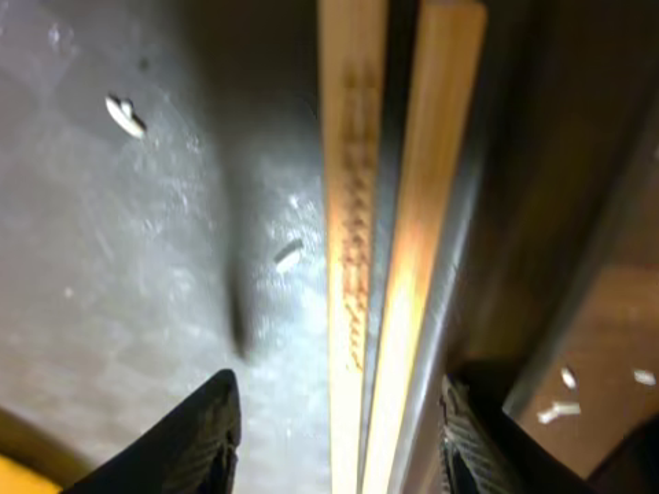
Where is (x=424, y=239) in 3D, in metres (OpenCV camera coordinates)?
(0.016, -0.001, 0.073)

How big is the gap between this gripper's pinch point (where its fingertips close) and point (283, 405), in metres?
0.023

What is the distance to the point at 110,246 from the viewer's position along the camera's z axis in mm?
81

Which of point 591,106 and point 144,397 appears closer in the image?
point 591,106

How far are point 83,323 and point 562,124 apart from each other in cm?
9.8

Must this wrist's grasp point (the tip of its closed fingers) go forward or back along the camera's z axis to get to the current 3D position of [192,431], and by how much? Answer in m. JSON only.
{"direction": "back", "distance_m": 0.027}

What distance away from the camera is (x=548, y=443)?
0.415ft

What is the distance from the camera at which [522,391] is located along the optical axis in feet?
0.358

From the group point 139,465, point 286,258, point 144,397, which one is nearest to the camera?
point 139,465

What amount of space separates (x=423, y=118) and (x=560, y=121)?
0.83 inches

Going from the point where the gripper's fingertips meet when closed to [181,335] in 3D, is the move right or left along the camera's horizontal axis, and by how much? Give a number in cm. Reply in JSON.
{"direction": "left", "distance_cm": 3.3}

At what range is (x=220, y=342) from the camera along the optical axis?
9.8 centimetres

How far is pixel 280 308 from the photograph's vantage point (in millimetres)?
90

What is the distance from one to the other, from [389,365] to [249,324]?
1.21 inches

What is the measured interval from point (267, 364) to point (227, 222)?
0.132ft

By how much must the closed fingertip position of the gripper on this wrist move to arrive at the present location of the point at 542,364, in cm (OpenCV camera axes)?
(4.9, -0.7, 0.7)

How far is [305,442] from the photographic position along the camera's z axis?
0.125 meters

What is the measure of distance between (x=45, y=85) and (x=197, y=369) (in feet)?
0.220

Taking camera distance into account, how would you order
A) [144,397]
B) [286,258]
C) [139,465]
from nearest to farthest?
[139,465]
[286,258]
[144,397]

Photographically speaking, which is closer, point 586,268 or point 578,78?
point 578,78

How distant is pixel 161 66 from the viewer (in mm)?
60

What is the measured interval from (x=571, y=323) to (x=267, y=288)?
64 mm

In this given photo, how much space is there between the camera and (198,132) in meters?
0.066

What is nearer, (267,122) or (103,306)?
(267,122)

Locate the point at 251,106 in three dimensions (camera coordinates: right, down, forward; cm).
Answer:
(-1.1, -2.0, 6.4)

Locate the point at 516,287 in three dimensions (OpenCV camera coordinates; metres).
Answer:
(0.036, 0.008, 0.085)

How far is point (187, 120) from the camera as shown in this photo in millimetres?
65
